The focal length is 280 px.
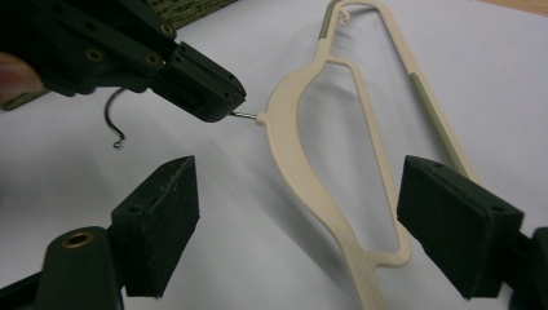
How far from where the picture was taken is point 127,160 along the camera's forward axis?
0.706ft

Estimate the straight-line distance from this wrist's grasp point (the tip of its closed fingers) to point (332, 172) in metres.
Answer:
0.077

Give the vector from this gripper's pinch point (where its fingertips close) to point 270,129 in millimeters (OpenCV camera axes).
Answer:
(-10, -20, 36)

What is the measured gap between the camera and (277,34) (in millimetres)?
301

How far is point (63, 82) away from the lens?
0.333ft

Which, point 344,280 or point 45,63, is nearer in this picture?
point 45,63

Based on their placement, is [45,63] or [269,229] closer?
[45,63]

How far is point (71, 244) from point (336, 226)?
0.321 ft

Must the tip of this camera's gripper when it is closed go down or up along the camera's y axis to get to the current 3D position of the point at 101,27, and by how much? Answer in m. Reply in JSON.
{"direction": "up", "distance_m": 0.055}

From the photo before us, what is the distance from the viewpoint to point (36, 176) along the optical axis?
0.217 metres

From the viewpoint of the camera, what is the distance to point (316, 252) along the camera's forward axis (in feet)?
0.506

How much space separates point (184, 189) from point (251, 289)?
8.9 centimetres

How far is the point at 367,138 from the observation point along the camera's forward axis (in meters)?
0.198

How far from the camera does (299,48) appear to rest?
0.916 feet

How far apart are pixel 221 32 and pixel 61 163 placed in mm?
206

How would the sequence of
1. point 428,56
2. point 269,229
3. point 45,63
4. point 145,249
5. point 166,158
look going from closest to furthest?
1. point 145,249
2. point 45,63
3. point 269,229
4. point 166,158
5. point 428,56

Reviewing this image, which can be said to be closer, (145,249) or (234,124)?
(145,249)

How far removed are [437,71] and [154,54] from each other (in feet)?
0.720

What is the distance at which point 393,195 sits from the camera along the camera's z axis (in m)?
0.168

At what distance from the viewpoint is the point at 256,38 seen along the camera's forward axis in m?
0.301

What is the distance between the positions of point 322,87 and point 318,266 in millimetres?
148

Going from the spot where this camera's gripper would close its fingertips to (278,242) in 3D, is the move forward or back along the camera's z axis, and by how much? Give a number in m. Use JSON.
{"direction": "forward", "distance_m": 0.048}

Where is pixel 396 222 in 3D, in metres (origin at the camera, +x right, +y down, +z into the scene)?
(0.069, 0.038, 0.157)

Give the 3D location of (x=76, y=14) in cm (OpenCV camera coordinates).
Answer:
(-7.1, -5.1, 10.1)

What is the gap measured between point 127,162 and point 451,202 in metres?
0.212

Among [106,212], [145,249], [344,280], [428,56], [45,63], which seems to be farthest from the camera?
[428,56]

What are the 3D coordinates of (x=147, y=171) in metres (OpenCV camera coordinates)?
(-0.092, 0.012, 0.206)
